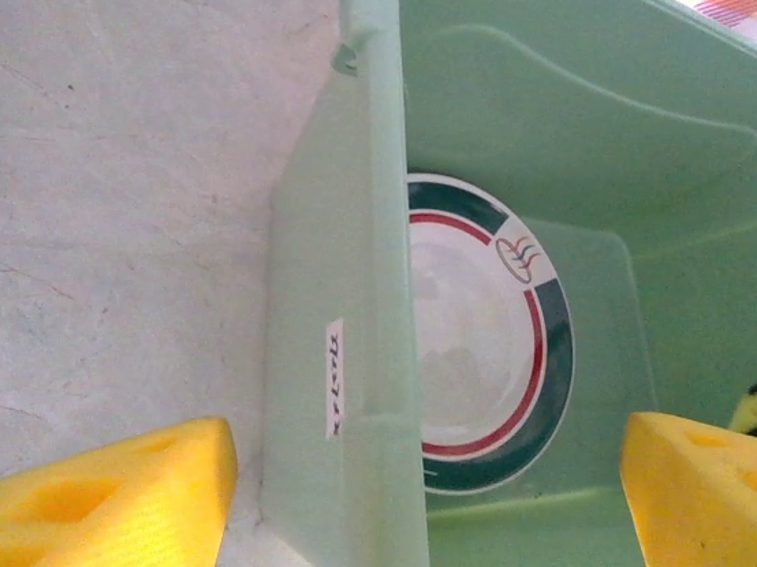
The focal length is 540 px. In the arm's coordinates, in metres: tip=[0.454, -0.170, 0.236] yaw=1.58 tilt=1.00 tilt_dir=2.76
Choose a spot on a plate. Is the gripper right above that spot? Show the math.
Plate: pixel (485, 336)
Spot straight below the gripper: (204, 473)
Gap right in the picture ≈ 0.141 m
Gap up in the picture ≈ 0.075 m
Picture right, in the arm's axes = (cos(yaw), sin(yaw)) = (cos(1.58), sin(1.58)) = (-0.009, 1.000)
Picture up, in the arm's axes = (-sin(yaw), cos(yaw)) = (-1.000, -0.009)
Move = gap right · picture right + gap up · picture up = 0.141 · (-0.009, 1.000) + 0.075 · (-1.000, -0.009) = (-0.076, 0.140) m
Target = tip + move = (0.454, -0.170) + (-0.076, 0.140) = (0.378, -0.030) m
Length of the move = √((-0.076)² + 0.140²) = 0.159 m
Lined up (within 0.02 m)? 0.159 ≥ 0.02, so no
